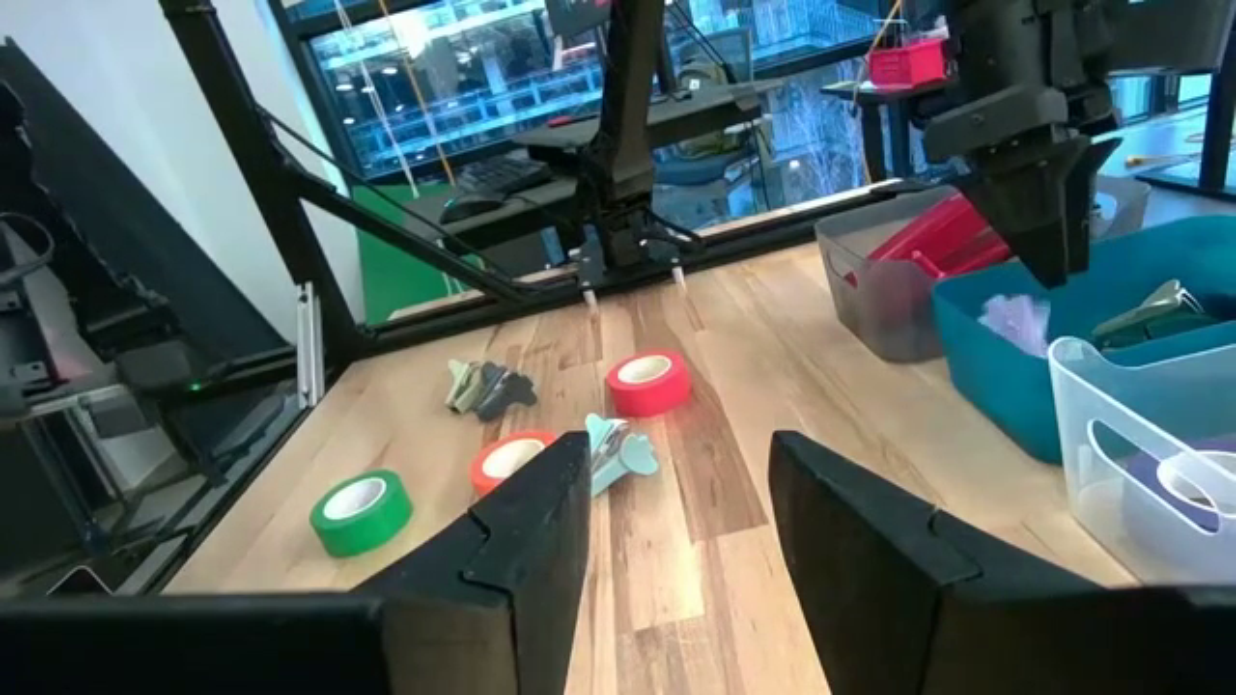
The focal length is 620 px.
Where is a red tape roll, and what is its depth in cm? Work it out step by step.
Position in the image: (649, 377)
Endpoints: (610, 396), (689, 370)
Apparent span = sqrt((689 - 610)**2 + (396 - 370)**2) = 83 px
True span ~ 6.4 cm
Distance from the camera = focal length * true span / apparent span = 620 * 6.4 / 83 = 47.8 cm
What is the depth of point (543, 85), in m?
3.553
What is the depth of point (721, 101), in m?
1.263
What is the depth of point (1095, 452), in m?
0.267
